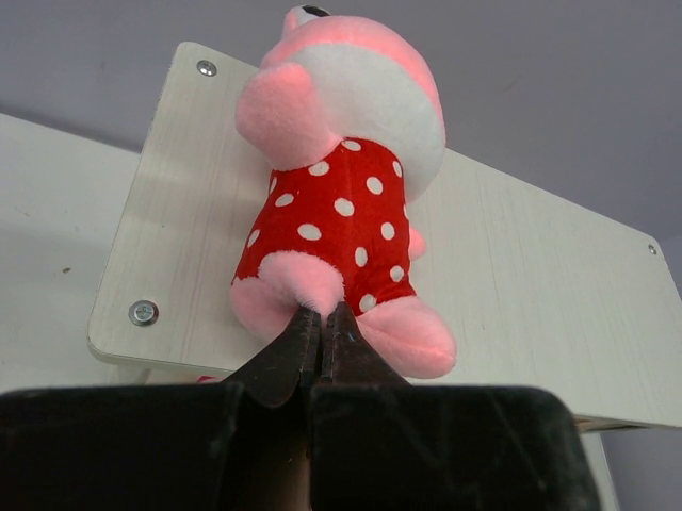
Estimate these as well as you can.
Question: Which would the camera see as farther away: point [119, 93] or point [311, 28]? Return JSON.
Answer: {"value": "point [119, 93]"}

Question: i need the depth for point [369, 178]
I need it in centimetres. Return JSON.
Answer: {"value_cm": 17.4}

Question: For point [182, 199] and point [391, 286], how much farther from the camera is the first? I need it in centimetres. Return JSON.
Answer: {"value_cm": 4.3}

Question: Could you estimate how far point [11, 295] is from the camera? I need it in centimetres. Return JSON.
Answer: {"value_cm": 45.2}

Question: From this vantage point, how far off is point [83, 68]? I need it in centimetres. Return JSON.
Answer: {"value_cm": 48.0}

